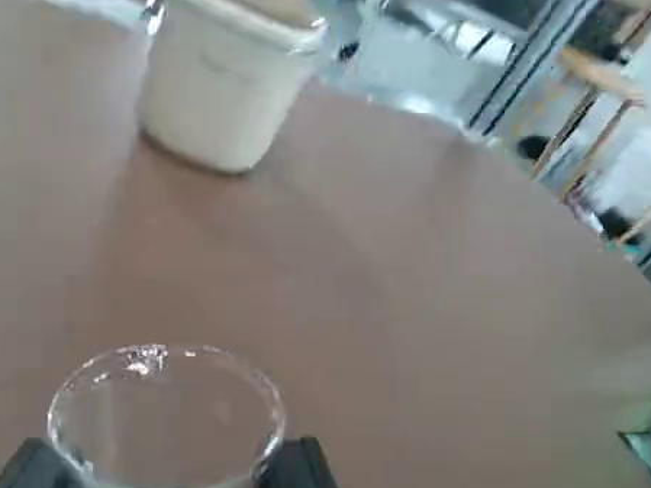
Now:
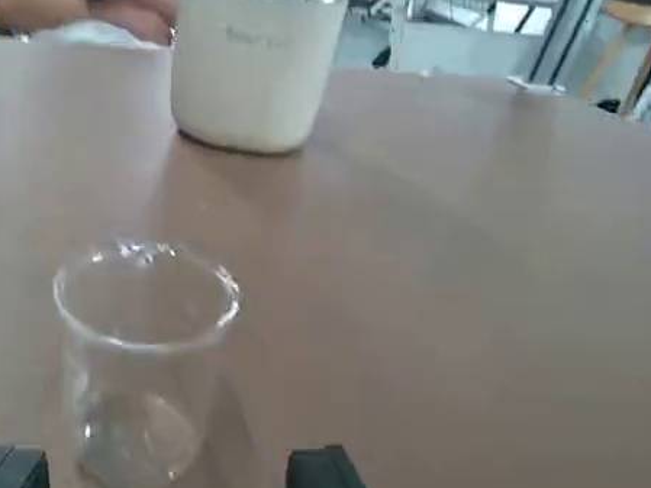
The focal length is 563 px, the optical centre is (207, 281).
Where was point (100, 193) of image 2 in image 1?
[56, 192]
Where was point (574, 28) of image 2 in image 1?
[516, 90]
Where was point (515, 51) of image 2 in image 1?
[471, 73]
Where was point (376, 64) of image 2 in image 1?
[343, 54]
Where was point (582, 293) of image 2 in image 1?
[456, 360]
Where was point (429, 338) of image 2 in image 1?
[323, 388]
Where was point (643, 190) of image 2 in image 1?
[531, 263]
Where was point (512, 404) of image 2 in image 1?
[375, 459]
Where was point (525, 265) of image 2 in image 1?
[417, 326]
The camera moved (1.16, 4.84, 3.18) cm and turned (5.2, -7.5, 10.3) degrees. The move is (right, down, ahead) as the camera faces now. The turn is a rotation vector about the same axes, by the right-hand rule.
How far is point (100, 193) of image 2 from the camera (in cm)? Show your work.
In image 1: (56, 192)
Lens distortion: small
Without the rotation = (56, 192) rotated by (-5.2, 7.5, -10.3) degrees = (125, 266)
Shift in y = 266 - 193 = 73 px
Pixels from centre = 266 - 281 = -15 px
Depth = (focal length × move down - pixels from centre × move ahead) / shift = (563 × 4.84 - (-15) × 3.18) / 73 = (2724.92 - (-47.7)) / 73 = 2772.62 / 73 = 38.0 cm
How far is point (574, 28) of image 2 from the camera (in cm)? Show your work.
In image 1: (516, 90)
Lens distortion: small
Without the rotation = (516, 90) rotated by (-5.2, 7.5, -10.3) degrees = (569, 72)
Shift in y = 72 - 28 = 44 px
Pixels from centre = 72 - 281 = -209 px
Depth = (focal length × move down - pixels from centre × move ahead) / shift = (563 × 4.84 - (-209) × 3.18) / 44 = (2724.92 - (-664.62)) / 44 = 3389.54 / 44 = 77.0 cm
